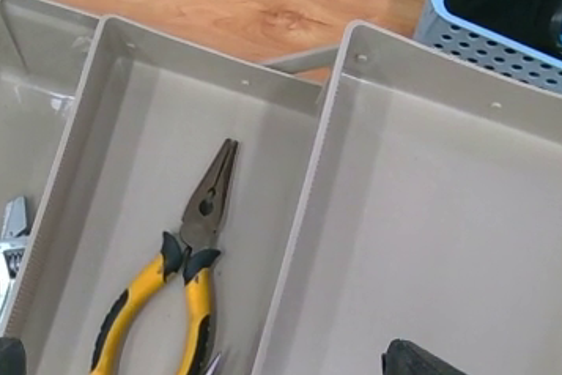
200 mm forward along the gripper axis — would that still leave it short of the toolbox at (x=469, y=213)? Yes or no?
no

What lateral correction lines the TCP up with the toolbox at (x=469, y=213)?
right by 128 mm

